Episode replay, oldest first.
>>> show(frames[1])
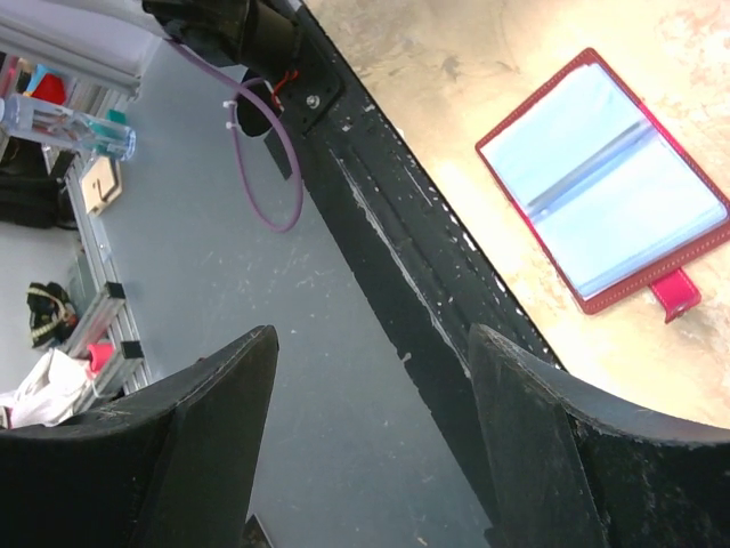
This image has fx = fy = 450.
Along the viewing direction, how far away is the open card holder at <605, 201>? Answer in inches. 11.6
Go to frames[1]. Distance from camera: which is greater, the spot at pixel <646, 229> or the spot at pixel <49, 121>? spot at pixel <49, 121>
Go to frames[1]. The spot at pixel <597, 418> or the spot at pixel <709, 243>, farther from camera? spot at pixel <709, 243>
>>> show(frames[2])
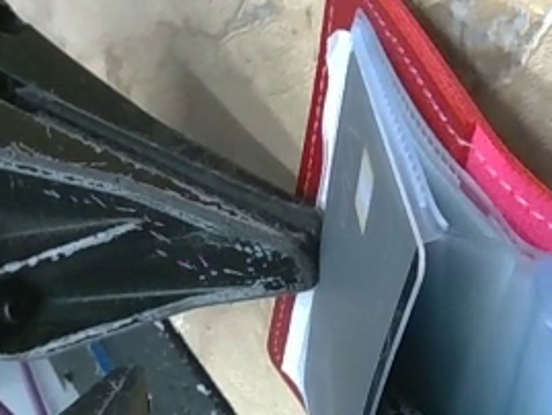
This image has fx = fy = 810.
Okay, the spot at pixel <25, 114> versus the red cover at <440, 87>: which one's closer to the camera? red cover at <440, 87>
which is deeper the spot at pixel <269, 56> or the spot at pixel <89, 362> spot at pixel <89, 362>
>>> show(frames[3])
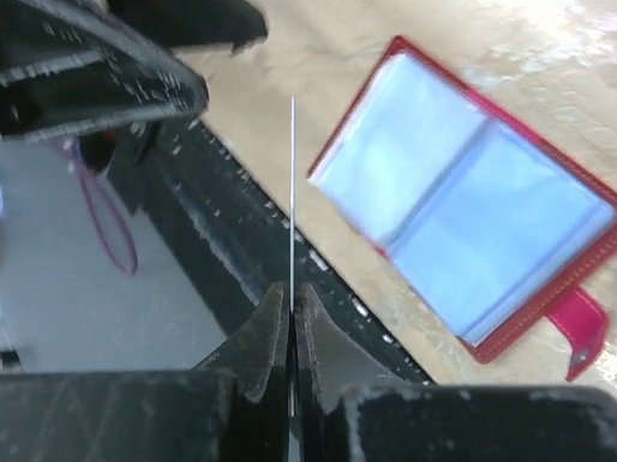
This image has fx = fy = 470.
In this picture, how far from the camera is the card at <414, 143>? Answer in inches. 10.5
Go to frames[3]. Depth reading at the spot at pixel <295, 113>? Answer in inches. 12.7
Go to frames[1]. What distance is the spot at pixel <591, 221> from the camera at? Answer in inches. 11.8
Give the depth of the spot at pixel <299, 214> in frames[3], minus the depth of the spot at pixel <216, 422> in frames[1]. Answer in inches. 9.1
